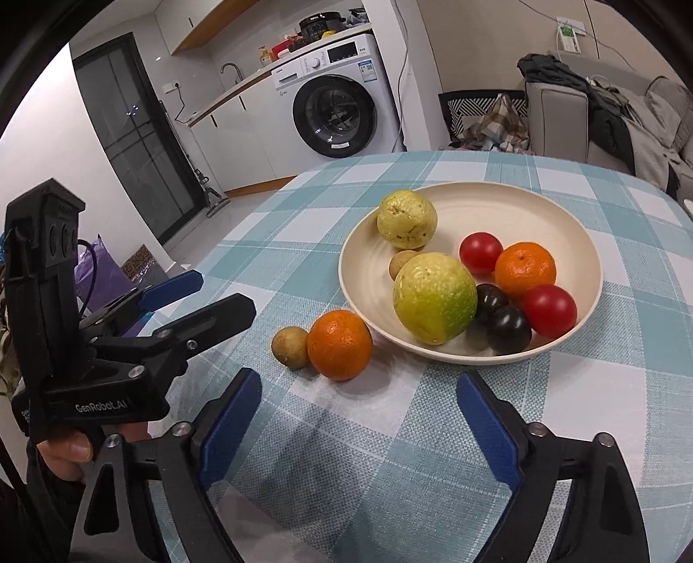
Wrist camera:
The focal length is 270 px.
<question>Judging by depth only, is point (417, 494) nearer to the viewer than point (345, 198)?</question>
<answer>Yes.</answer>
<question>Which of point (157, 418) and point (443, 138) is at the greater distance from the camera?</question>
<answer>Point (443, 138).</answer>
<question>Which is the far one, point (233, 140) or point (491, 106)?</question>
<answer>Point (233, 140).</answer>
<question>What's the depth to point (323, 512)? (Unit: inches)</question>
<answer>4.0 inches.</answer>
